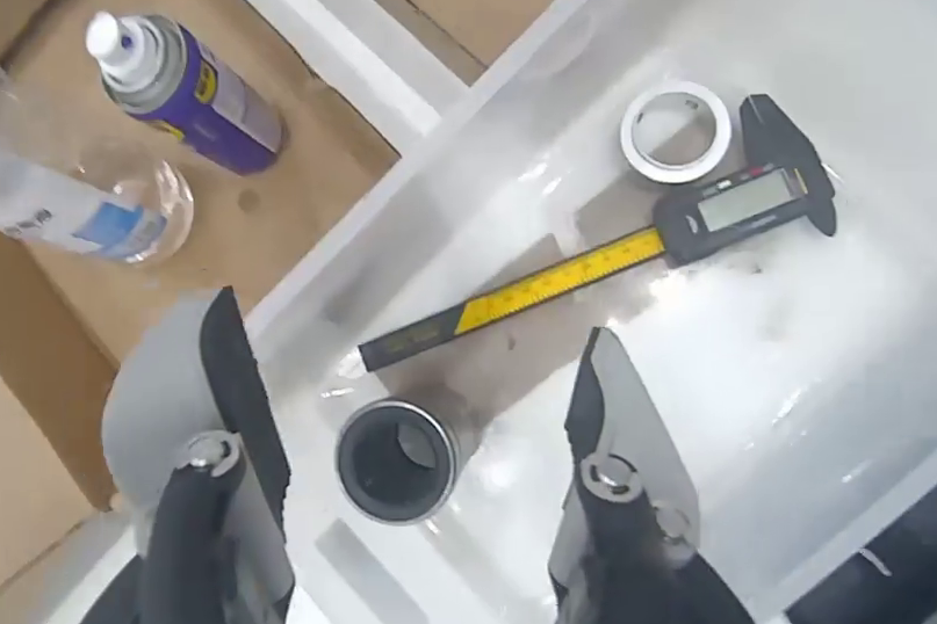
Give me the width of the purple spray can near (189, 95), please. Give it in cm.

4.1 cm

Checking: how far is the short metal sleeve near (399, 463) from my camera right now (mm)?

244 mm

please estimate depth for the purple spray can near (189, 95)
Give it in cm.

23.5 cm

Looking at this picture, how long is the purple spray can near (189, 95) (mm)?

112 mm

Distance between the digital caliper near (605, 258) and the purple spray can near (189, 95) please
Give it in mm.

202 mm

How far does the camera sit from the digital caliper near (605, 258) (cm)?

26.6 cm

